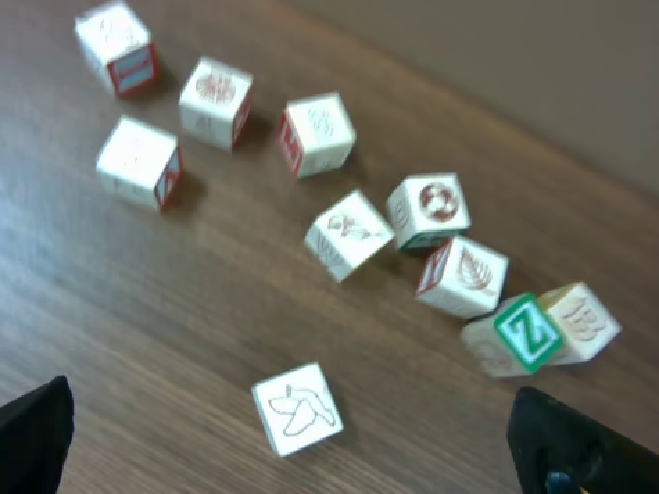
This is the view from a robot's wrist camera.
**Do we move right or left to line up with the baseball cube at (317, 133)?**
right

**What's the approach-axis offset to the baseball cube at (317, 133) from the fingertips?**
17.2 centimeters

